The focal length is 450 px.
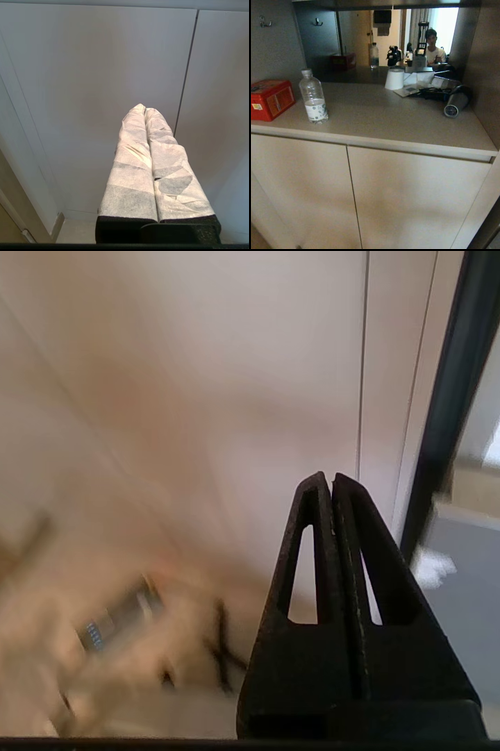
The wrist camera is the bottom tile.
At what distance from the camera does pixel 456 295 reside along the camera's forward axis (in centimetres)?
32.3

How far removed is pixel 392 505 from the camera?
60.2 centimetres

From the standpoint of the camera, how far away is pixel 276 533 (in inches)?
33.66

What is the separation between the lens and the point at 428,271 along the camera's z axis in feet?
1.038

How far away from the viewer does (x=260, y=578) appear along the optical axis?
1111 mm
